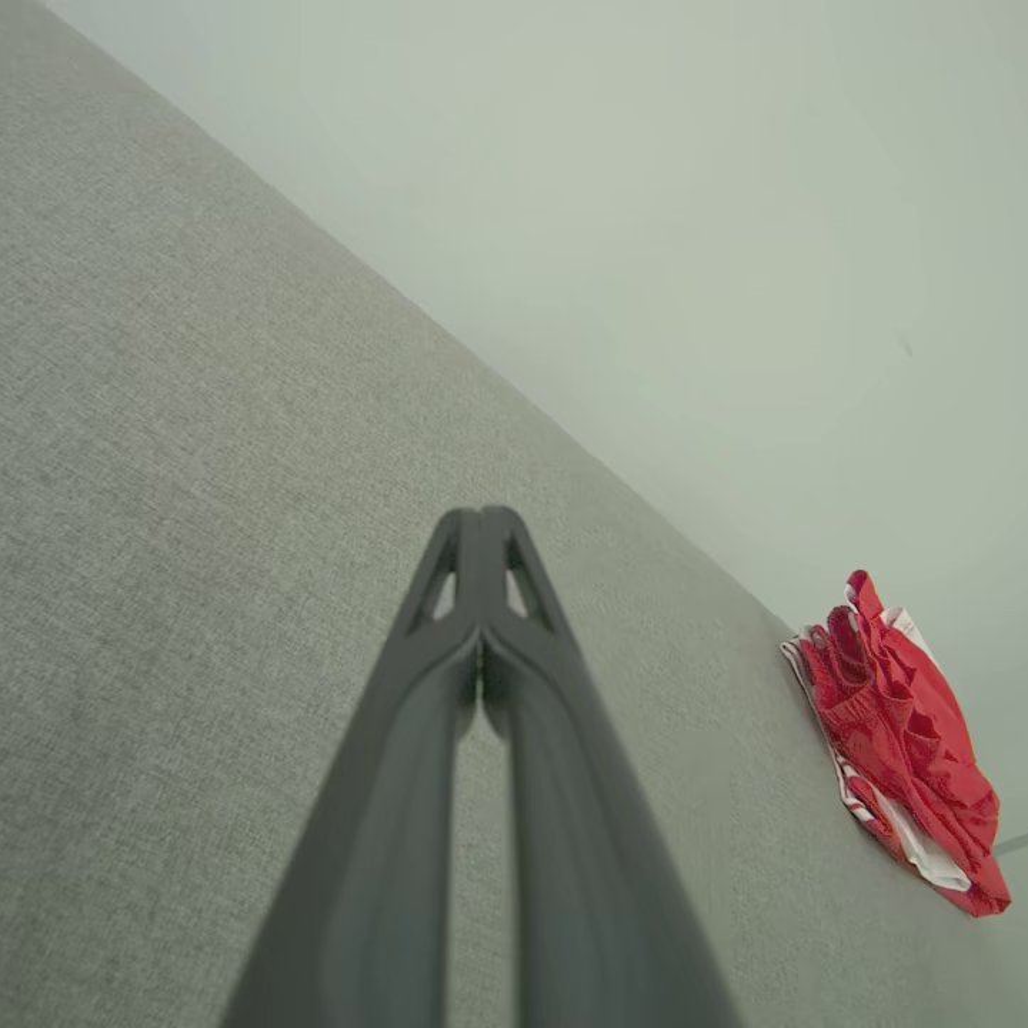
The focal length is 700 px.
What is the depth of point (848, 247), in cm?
54.7
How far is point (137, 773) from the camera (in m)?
0.16
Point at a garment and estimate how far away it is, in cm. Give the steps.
Pixel: (921, 801)
Edge pixels: (841, 606), (966, 909)
Size in pixels = √((966 − 841)² + (909 − 606)²) = 328 px
Actual size ≈ 21.3 cm
Distance from the camera = focal length × actual size ÷ size in pixels = 700 × 21.3 ÷ 328 = 45.5 cm
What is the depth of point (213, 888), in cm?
15.7
